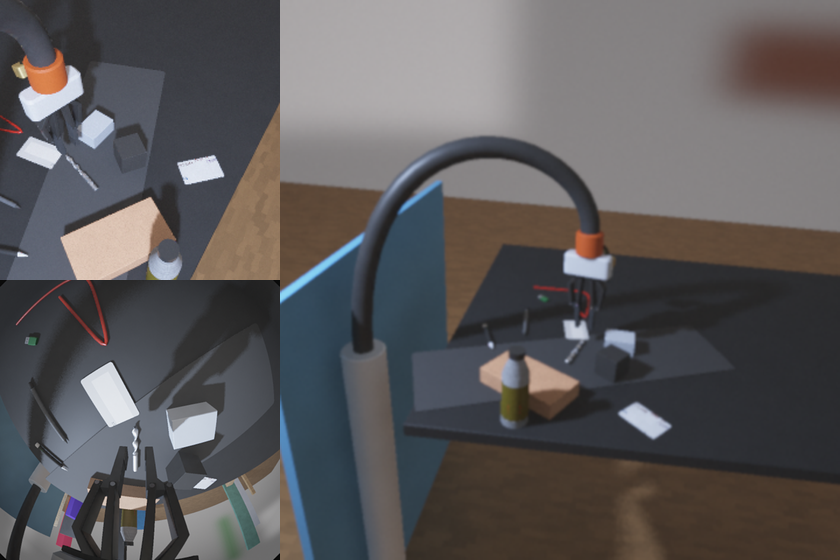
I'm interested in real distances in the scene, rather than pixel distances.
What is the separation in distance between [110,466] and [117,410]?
0.13 m

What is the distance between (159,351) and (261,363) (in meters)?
0.21

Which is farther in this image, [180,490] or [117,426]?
[180,490]

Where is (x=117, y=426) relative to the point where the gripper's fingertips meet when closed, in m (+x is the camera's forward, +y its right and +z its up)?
(0.038, -0.031, 0.031)

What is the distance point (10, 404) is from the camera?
163 mm

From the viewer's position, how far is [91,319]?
0.369 ft

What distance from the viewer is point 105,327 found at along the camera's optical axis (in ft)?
0.39

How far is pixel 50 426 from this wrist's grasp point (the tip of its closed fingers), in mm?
180

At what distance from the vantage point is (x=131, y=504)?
26.6 centimetres

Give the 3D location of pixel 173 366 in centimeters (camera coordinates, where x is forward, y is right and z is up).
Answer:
(14.8, 4.5, 7.2)

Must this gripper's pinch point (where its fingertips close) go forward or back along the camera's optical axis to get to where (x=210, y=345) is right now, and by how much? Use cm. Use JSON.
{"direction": "back", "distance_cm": 2.2}

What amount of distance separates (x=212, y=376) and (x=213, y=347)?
0.04 meters

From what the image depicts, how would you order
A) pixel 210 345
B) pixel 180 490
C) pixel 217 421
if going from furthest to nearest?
pixel 180 490 > pixel 217 421 > pixel 210 345

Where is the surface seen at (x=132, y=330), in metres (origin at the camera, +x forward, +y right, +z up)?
(0.125, -0.010, 0.115)

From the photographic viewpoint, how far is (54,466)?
25.2 cm

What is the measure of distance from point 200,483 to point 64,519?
7.668 feet

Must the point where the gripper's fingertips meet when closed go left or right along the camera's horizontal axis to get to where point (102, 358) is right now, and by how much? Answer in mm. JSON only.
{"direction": "left", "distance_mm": 45}

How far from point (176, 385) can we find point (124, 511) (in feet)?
1.22

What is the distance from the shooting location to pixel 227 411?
177mm

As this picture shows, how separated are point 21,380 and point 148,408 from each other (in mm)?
253

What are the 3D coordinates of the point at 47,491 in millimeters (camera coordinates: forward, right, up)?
(382, -441, -340)

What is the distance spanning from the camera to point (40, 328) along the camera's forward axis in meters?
0.10

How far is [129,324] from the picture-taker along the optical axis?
4.74 inches

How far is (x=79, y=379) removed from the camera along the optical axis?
15.3 cm

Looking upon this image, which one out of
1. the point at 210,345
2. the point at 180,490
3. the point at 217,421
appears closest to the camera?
the point at 210,345

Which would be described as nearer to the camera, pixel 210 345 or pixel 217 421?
pixel 210 345

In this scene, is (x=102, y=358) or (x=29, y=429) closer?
(x=102, y=358)
